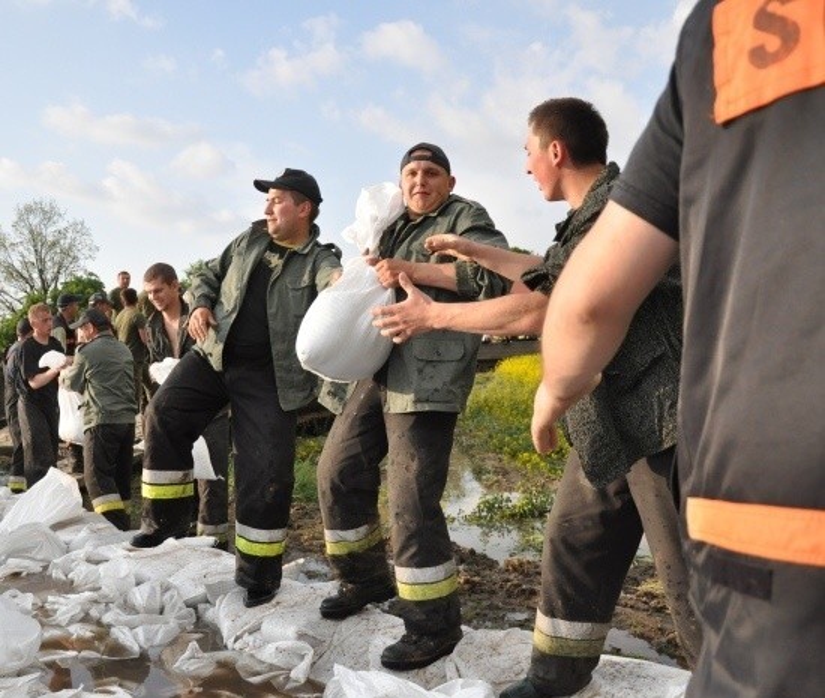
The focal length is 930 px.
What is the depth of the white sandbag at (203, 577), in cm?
417.6
